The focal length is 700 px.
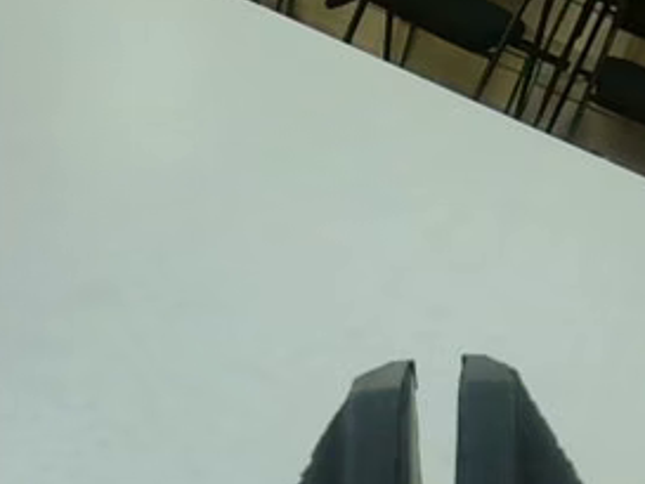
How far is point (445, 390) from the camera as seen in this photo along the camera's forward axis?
0.244 metres

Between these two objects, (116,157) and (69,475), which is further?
(116,157)

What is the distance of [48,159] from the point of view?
32.1 centimetres

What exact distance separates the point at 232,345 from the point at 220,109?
0.185 metres

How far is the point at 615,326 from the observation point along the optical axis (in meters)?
0.305

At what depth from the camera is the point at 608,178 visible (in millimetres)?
449

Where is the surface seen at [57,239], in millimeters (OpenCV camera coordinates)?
(-93, 1, 275)

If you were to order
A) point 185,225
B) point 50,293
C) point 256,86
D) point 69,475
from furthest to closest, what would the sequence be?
point 256,86, point 185,225, point 50,293, point 69,475

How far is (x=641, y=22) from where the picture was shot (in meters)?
2.163

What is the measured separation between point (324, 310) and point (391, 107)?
22.0 cm

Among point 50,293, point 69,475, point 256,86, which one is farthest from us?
point 256,86

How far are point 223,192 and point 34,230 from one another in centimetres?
8.1

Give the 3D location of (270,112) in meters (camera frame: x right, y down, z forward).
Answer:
(-0.026, -0.067, 0.410)

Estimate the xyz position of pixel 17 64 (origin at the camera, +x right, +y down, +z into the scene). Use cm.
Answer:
(-14.2, -8.0, 38.7)

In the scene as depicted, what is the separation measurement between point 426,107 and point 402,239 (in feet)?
0.561

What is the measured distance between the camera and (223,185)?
0.334 meters

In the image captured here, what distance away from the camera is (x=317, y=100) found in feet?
1.441

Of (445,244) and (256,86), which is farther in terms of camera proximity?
(256,86)

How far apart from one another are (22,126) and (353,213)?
0.143 m

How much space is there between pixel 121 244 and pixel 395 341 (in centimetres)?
10.7

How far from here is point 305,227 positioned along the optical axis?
319mm

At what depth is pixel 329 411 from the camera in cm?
22.5
